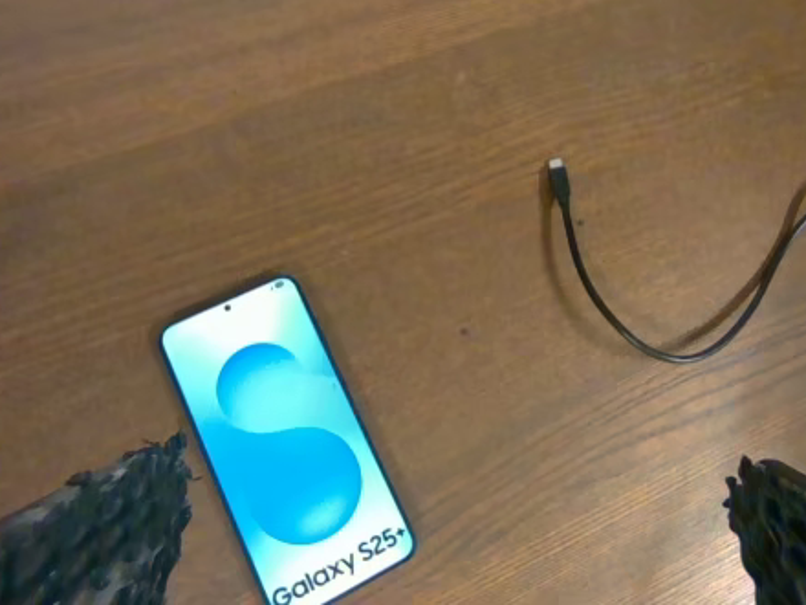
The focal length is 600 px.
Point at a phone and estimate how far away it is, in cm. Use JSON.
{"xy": [306, 492], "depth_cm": 29.4}
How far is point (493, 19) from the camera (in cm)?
38.9
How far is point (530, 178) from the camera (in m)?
0.363
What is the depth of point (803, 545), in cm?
7.6
